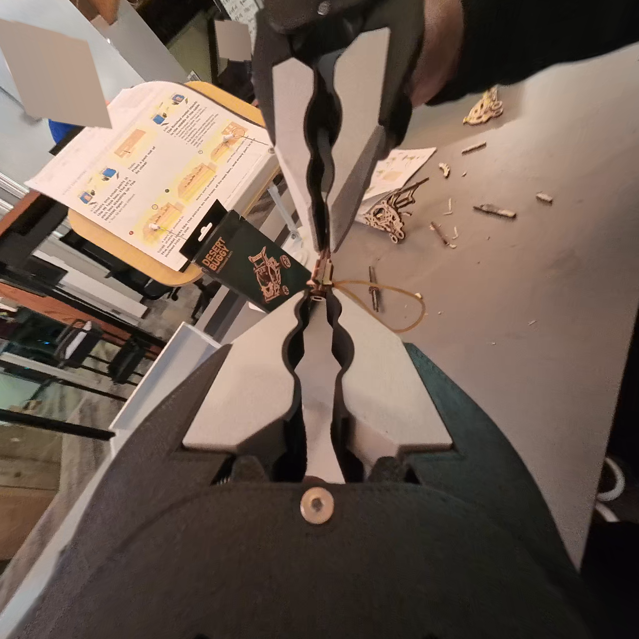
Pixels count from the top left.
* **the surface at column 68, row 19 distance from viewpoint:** 318.3cm.
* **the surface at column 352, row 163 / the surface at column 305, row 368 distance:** 29.8cm.
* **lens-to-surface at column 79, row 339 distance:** 161.1cm.
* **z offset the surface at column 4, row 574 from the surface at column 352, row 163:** 205.3cm.
